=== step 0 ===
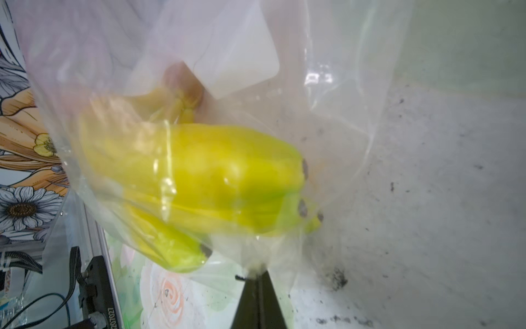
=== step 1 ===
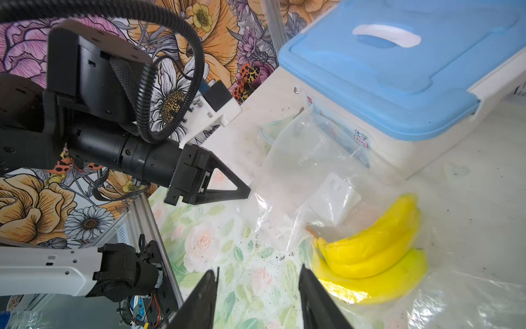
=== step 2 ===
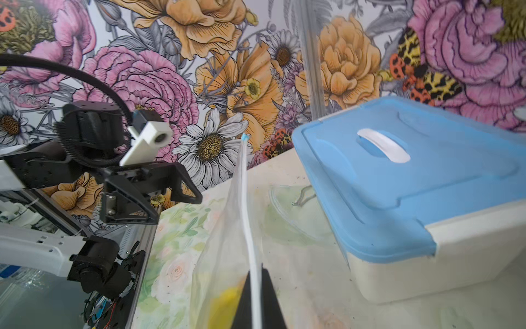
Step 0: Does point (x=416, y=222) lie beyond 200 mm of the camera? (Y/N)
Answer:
N.
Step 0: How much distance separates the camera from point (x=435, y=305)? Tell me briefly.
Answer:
The camera is 85 mm from point (x=435, y=305).
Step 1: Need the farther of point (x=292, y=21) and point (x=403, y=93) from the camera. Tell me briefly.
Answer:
Point (x=292, y=21) is further away.
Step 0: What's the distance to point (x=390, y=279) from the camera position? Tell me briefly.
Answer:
About 94 mm.
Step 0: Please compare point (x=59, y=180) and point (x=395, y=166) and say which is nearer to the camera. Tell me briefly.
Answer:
It looks like point (x=395, y=166) is nearer.
